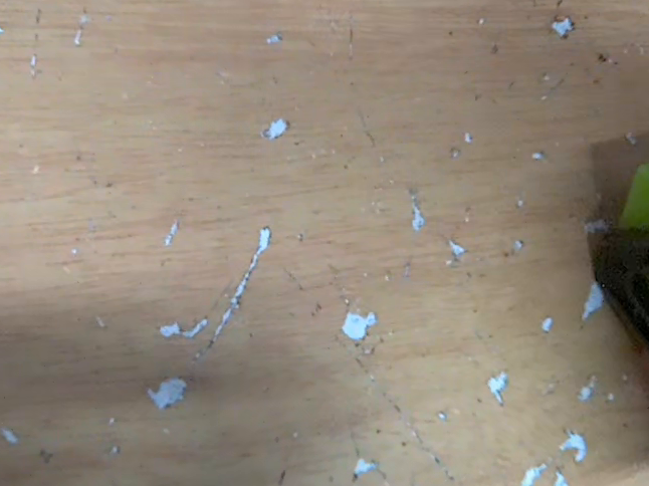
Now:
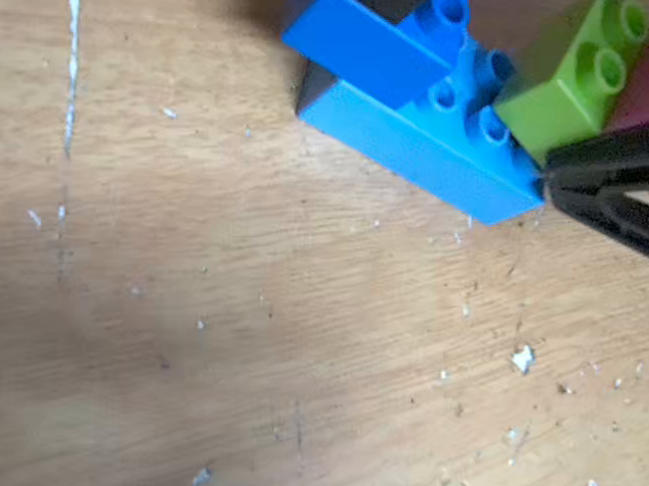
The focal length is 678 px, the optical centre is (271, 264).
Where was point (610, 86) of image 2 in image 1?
moved
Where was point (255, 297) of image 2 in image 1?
out of view
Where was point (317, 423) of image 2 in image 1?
[367, 28]
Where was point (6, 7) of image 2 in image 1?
out of view
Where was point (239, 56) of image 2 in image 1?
out of view
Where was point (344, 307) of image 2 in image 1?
out of view
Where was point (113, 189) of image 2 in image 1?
out of view
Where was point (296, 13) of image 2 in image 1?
out of view
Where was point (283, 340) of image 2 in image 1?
out of view
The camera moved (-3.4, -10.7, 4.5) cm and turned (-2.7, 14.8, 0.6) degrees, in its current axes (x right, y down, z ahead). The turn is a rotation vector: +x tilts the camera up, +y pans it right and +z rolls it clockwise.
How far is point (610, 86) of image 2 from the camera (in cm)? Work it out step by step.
Same point in image 1: it moved, so can't triangulate
Depth by eye ≈ 15.0 cm
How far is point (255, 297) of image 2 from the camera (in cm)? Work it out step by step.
Same point in image 1: out of view, so can't triangulate
Depth by eye ≈ 14.8 cm
